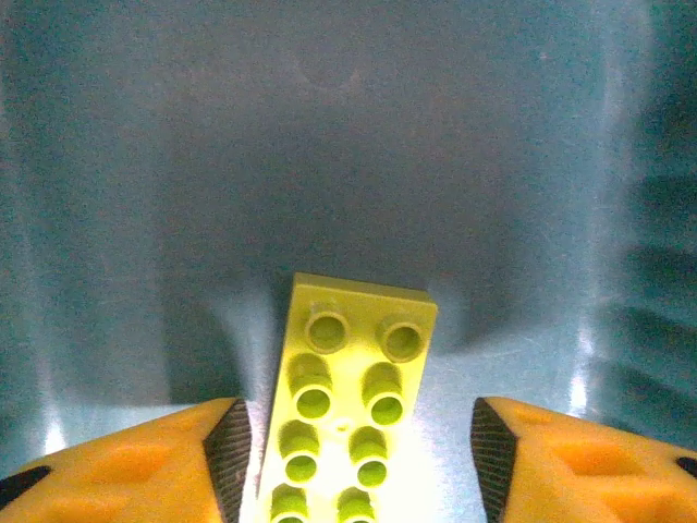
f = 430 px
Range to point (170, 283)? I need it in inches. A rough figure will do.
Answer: Approx. 4 inches.
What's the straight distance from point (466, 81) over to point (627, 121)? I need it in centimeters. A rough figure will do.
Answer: Approx. 4 centimeters.
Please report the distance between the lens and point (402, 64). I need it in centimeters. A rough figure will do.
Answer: Approx. 9 centimeters.
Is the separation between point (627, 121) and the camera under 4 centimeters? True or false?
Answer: False.
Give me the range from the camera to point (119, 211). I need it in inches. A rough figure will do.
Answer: Approx. 3 inches.
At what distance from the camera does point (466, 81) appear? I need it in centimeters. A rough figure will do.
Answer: Approx. 9 centimeters.
